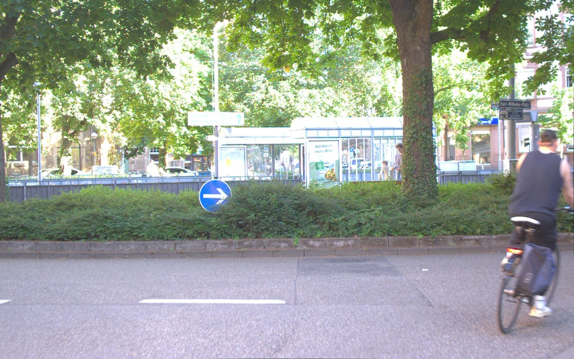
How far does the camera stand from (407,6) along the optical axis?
64.8 ft

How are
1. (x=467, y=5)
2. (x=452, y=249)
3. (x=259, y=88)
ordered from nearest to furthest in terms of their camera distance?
(x=452, y=249) < (x=467, y=5) < (x=259, y=88)

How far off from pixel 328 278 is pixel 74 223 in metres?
6.76

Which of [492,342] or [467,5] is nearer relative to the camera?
[492,342]

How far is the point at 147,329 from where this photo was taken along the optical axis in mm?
9149

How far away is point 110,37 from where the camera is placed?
2241 cm

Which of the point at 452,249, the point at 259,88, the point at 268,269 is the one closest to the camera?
the point at 268,269

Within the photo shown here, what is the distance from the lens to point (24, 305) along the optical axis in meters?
11.0

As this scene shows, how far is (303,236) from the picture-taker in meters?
17.3

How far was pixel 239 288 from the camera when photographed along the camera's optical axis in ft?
39.3

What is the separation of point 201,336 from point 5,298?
12.5 ft

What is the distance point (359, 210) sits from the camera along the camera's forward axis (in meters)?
18.4

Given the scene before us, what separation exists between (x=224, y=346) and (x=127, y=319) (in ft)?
6.17

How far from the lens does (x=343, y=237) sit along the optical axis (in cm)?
1707

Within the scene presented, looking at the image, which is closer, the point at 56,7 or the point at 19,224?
the point at 19,224

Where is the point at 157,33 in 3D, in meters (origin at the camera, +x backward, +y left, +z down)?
(-22.27, 2.78, -3.07)

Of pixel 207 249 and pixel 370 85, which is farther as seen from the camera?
pixel 370 85

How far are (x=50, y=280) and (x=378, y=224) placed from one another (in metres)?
6.13

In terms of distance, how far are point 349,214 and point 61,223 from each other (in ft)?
17.2

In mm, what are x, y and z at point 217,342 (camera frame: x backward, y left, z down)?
(-8454, 558, 1370)

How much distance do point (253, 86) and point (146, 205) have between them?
122ft

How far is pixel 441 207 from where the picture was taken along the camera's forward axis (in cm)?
1815

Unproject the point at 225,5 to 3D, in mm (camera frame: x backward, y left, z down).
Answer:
(-22113, 1284, -3647)
